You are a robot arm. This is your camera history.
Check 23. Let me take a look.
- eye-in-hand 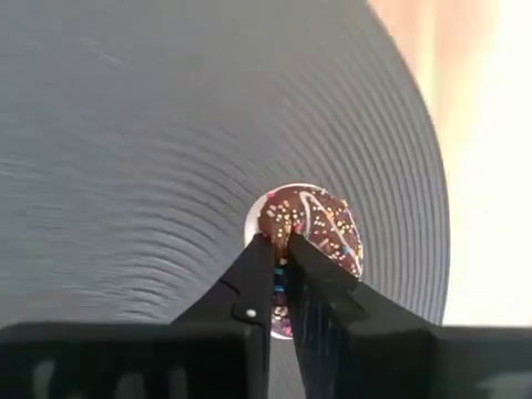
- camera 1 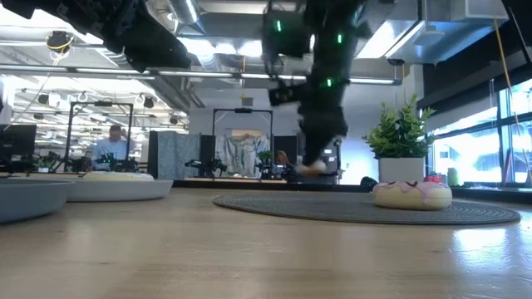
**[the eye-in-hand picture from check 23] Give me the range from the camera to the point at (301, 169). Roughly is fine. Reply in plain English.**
Roughly 151mm.

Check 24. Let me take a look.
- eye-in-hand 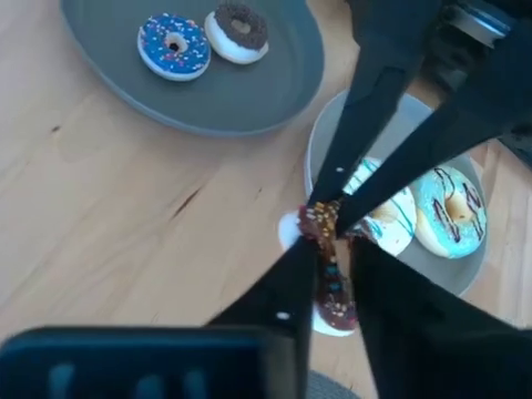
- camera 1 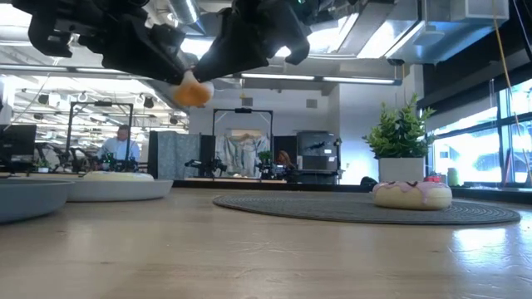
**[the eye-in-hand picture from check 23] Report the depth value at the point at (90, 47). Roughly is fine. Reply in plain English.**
It's 111mm away.

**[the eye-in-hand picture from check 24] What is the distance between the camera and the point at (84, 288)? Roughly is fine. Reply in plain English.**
Somewhere near 199mm.

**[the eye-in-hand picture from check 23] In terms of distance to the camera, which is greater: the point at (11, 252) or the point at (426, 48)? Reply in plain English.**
That's the point at (426, 48).

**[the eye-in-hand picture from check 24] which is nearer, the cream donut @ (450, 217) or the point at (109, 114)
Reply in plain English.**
Going with the point at (109, 114).

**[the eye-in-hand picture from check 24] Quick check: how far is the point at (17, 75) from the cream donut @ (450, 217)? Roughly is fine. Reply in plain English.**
Close to 318mm.

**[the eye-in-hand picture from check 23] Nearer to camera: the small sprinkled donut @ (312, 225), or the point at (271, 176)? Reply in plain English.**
I'd say the small sprinkled donut @ (312, 225).

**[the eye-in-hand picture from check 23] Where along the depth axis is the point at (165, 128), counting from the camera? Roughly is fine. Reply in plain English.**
Around 124mm.

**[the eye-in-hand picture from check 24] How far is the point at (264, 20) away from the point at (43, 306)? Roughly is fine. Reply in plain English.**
approx 249mm

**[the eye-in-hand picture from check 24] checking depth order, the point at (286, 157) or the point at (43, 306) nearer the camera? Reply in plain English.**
Closer: the point at (43, 306)

